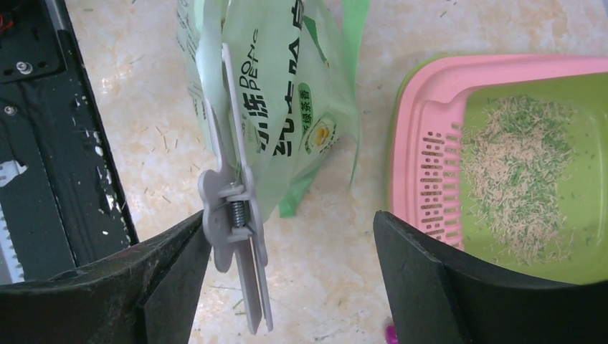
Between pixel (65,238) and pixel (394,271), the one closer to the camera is pixel (394,271).
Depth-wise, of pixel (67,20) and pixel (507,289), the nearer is pixel (507,289).
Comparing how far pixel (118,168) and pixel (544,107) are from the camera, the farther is pixel (544,107).
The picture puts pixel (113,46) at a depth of 36.4cm.
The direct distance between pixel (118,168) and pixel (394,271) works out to 35.2cm.
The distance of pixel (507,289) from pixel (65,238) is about 42.4cm.
